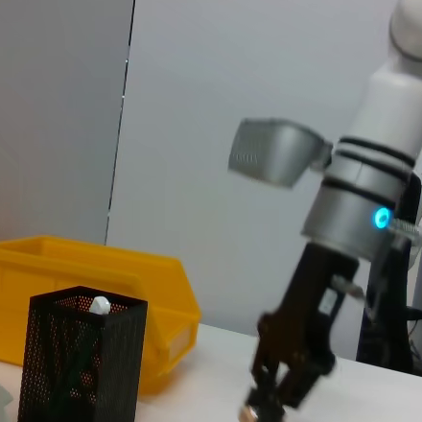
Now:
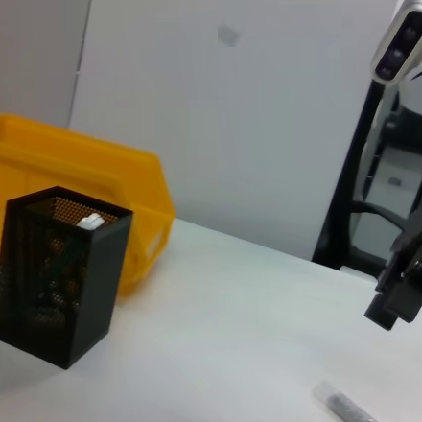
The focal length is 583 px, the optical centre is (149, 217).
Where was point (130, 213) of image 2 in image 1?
[144, 303]
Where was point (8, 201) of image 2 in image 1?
[31, 298]
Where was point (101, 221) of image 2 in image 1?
[112, 306]
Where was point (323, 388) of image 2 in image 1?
out of view
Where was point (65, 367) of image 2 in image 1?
out of view
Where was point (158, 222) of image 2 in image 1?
[184, 322]
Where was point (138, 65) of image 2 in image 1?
[164, 186]
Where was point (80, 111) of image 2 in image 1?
[114, 232]
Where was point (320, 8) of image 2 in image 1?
[324, 120]
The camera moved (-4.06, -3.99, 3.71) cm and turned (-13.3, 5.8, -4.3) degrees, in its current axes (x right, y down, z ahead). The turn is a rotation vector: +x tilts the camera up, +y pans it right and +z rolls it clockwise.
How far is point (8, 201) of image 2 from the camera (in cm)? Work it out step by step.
Same point in image 1: (31, 298)
Lens distortion: small
With the camera's turn undone = (31, 298) rotated by (13.3, -5.8, 4.3) degrees = (-32, 151)
Disparity in y = 151 - 201 = -50 px
Pixels from centre = 151 - 217 = -66 px
Depth = (focal length * move down - pixels from centre * move ahead) / disparity = (583 * (-3.99) - (-66) * 3.71) / (-50) = (-2326.17 - (-244.86)) / (-50) = -2081.31 / (-50) = 41.6 cm
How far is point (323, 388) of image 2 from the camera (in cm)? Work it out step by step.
Same point in image 1: out of view, so can't triangulate
Depth: about 47.8 cm
